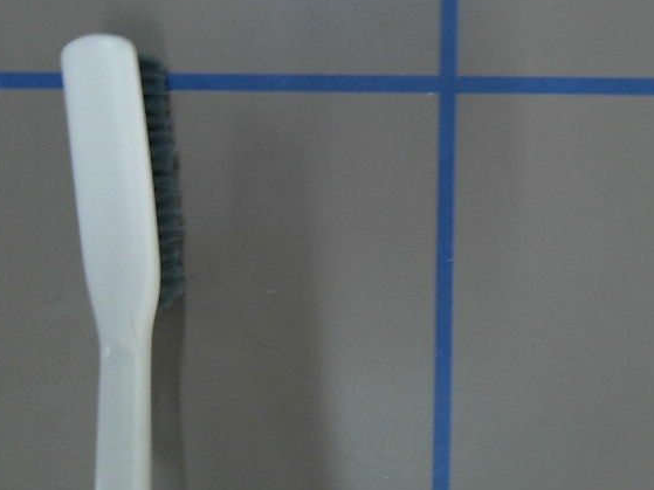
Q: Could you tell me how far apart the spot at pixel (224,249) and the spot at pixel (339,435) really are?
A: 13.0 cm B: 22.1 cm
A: A
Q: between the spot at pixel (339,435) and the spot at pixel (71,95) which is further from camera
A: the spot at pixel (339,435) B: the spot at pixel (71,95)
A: A
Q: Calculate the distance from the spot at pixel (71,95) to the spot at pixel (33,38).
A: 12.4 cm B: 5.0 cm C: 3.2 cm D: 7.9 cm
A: D
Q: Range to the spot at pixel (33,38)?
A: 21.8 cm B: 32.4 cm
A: B
